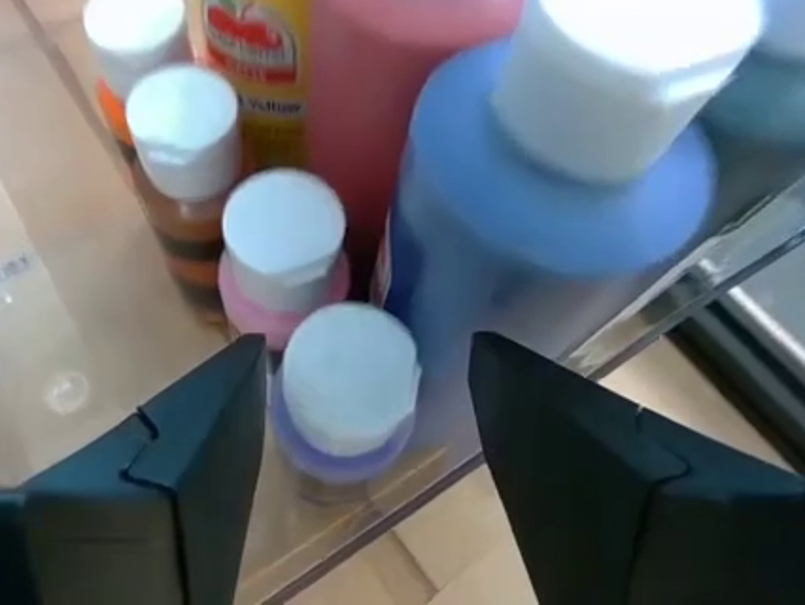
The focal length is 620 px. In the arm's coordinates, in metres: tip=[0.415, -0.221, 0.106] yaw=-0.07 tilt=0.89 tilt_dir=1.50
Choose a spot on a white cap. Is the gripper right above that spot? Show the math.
White cap: pixel (639, 27)
Spot straight below the gripper: (380, 375)
Gap right in the picture ≈ 0.027 m
Gap up in the picture ≈ 0.021 m
Picture right, in the arm's axes = (cos(yaw), sin(yaw)) = (cos(-0.07), sin(-0.07)) = (0.998, -0.070)
Picture up, in the arm's axes = (-sin(yaw), cos(yaw)) = (0.070, 0.998)
Move = gap right × picture right + gap up × picture up = 0.027 × (0.998, -0.070) + 0.021 × (0.070, 0.998) = (0.028, 0.019) m
Goal = tip + move = (0.415, -0.221) + (0.028, 0.019) = (0.443, -0.202) m
Distance to move = √(0.028² + 0.019²) = 0.034 m
Lined up (within 0.02 m)? 0.034 ≥ 0.02, so no
